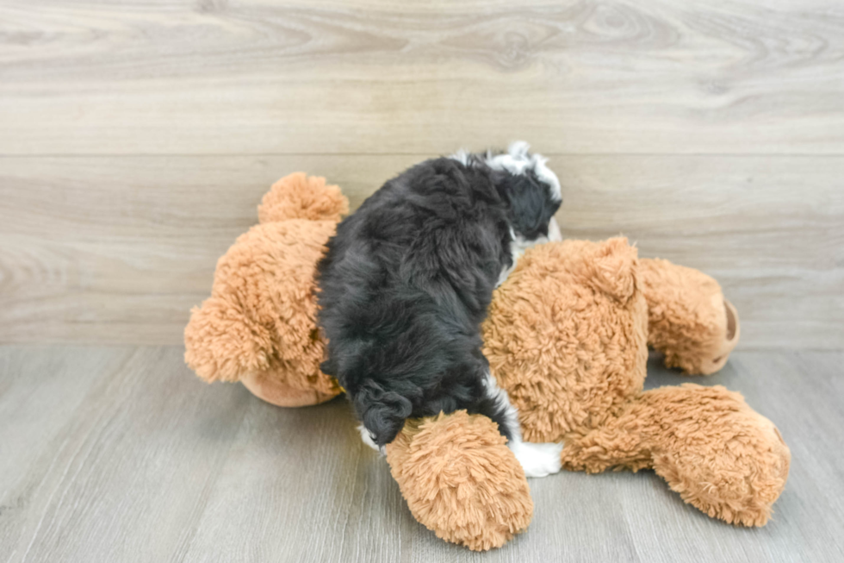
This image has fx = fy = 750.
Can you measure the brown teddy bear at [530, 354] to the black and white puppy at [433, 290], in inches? around 4.4 inches
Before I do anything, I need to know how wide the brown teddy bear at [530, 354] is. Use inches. around 10.1 inches
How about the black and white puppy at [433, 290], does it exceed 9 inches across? no
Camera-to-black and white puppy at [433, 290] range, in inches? around 22.0 inches
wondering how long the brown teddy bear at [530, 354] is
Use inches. around 19.2 inches
